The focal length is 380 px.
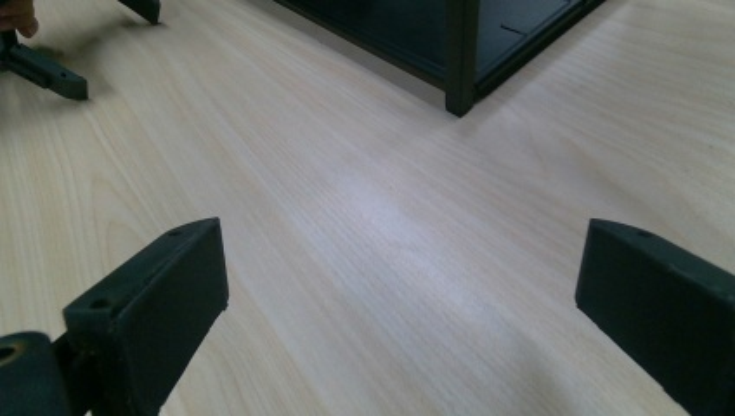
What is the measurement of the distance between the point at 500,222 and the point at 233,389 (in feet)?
0.393

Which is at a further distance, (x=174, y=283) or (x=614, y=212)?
(x=614, y=212)

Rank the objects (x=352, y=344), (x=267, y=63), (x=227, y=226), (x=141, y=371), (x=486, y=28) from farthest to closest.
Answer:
(x=267, y=63) → (x=486, y=28) → (x=227, y=226) → (x=352, y=344) → (x=141, y=371)

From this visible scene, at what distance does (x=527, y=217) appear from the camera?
0.506 ft

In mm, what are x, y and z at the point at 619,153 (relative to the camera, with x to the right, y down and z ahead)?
(112, -24, 165)

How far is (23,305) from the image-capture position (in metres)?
0.168

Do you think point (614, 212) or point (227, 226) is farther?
point (227, 226)

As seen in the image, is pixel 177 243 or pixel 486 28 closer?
pixel 177 243

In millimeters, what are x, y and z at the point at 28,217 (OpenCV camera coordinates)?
(-182, 5, 201)

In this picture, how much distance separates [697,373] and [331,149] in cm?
16.0

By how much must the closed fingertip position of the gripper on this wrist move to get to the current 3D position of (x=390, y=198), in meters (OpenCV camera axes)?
(0.002, -0.011, 0.058)

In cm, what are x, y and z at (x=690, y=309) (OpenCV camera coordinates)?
(5.7, 1.8, 6.6)

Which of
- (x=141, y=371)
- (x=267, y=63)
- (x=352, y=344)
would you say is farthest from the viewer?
(x=267, y=63)

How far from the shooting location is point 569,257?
0.142 m

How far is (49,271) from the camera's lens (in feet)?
0.583

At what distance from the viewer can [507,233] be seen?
0.152m

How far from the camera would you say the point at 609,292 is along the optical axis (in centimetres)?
8.5

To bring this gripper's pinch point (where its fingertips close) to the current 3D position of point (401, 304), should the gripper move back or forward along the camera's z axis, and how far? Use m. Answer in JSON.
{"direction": "forward", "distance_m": 0.029}

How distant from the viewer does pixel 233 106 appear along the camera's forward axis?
0.228m

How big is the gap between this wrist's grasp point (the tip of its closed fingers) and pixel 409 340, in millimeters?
46

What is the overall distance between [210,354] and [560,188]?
0.156m

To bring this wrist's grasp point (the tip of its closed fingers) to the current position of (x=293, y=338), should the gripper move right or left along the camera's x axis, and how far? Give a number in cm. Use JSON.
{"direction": "left", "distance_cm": 3.6}

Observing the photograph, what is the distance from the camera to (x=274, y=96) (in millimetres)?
227

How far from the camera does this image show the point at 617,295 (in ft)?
0.270

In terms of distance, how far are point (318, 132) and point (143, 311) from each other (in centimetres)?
15.2

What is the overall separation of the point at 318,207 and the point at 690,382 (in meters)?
0.137

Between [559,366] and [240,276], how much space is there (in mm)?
124
